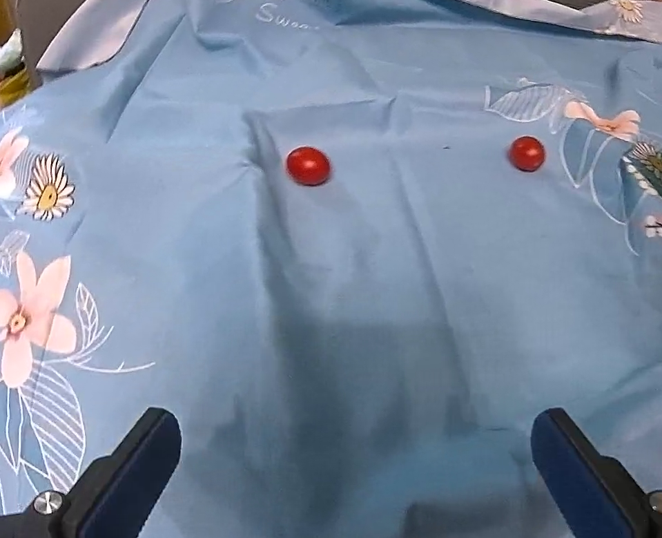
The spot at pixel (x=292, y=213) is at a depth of 26.3 cm.
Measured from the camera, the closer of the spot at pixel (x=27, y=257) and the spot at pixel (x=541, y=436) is the spot at pixel (x=541, y=436).
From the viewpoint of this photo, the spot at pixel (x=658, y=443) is 13.6 cm away.
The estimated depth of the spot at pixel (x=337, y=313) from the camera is 21.6 cm.
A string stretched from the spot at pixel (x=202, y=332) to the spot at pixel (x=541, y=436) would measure 16.2 cm.
